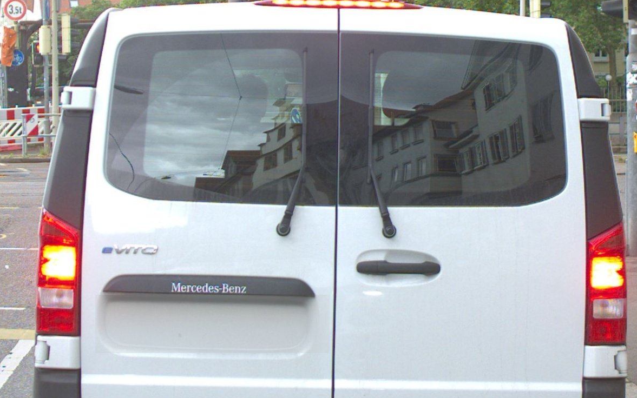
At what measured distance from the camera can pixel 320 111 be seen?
5.50 metres

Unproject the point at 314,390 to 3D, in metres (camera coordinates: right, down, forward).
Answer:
(-0.01, 0.56, 5.48)

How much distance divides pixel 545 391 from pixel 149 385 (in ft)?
3.83

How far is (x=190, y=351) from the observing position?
5.43 metres

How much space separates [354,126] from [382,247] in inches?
14.3

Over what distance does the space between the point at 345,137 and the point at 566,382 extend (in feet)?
3.20

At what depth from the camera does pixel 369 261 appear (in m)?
5.44

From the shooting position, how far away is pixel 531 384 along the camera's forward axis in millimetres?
5511

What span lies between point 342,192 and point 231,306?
0.47 meters

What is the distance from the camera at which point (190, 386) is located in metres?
5.46

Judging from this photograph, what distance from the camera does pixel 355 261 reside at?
17.8ft

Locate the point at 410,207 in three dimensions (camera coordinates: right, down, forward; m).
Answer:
(0.27, 0.02, 5.42)

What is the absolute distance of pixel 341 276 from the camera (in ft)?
17.9

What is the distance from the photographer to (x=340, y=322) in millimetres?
5472

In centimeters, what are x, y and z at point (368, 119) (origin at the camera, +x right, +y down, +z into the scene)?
(15, -23, 546)

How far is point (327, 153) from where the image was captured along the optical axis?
5.46 meters
